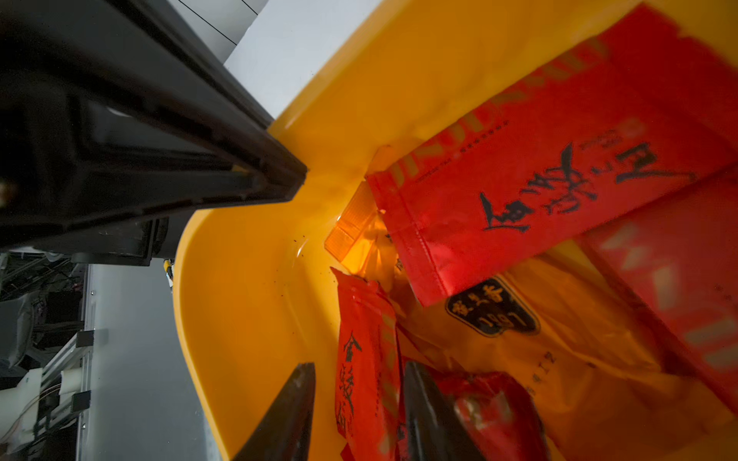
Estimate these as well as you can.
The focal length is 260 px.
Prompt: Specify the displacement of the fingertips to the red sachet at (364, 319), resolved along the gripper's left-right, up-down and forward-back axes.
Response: 0.0 cm right, then 0.2 cm up, then 2.6 cm forward

